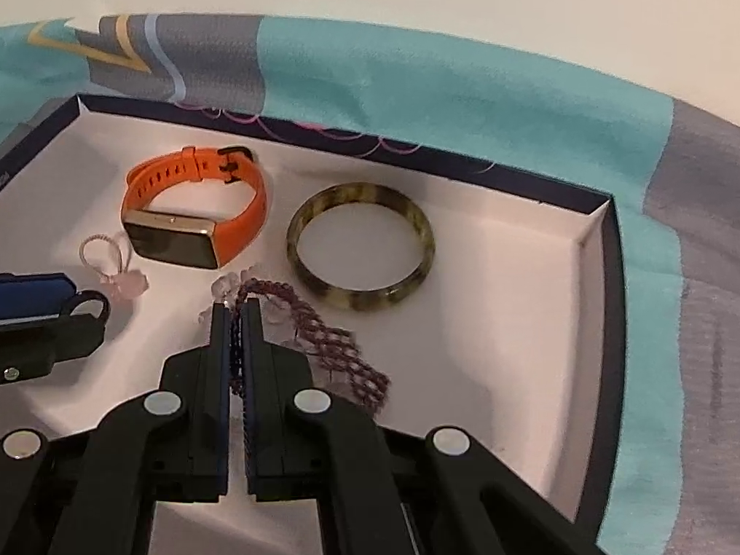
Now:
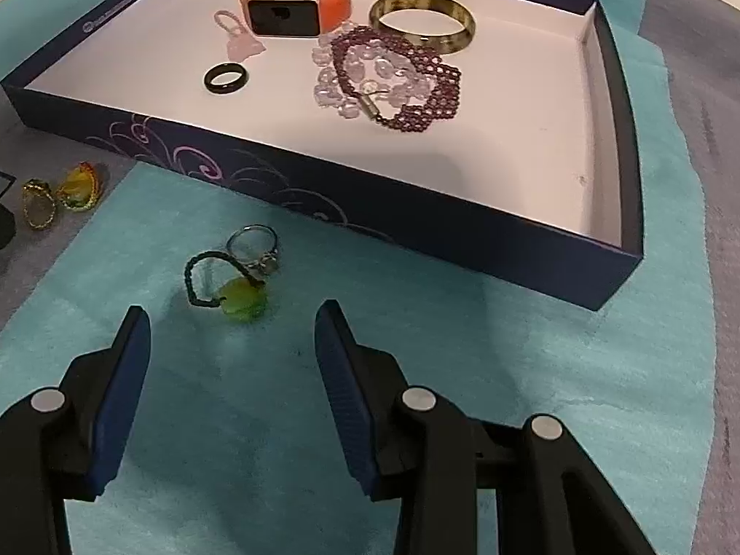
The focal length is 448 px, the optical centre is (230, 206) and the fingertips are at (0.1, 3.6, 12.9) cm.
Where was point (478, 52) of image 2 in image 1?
[434, 287]
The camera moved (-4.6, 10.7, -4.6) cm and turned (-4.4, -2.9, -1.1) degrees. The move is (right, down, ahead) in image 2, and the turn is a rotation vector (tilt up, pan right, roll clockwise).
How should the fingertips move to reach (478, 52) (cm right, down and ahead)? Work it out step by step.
Match in image 1: (434, 287)
Lens distortion: too large to triangulate
Depth by eye: about 20.0 cm
Right of the camera: about 13.1 cm
Down from the camera: about -8.1 cm
Offset = (right, down, depth) - fingertips = (13.1, -8.1, 20.0) - (0.1, 3.6, 12.9) = (13.0, -11.7, 7.1) cm
Between the fingers? no
